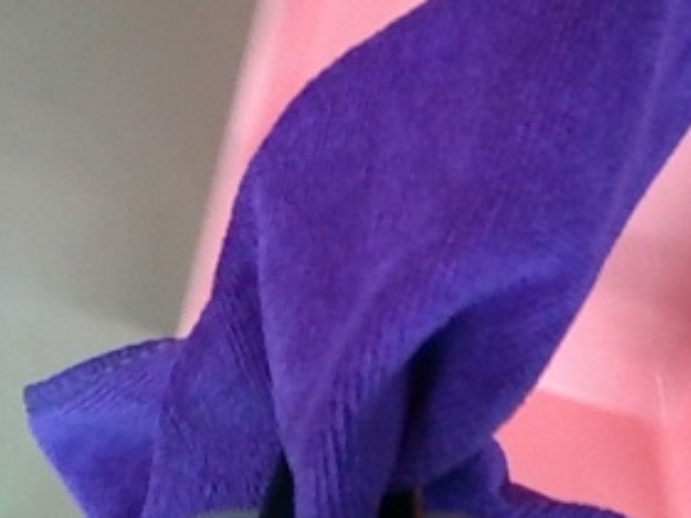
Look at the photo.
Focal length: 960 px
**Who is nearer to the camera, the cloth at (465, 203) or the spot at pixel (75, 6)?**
cloth at (465, 203)

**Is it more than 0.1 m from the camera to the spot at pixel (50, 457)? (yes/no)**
yes

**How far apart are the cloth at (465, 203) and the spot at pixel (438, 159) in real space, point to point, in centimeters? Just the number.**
1

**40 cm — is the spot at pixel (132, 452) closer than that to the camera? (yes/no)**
yes

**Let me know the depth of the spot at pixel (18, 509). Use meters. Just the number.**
0.62

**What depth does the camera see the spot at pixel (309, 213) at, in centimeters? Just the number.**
15

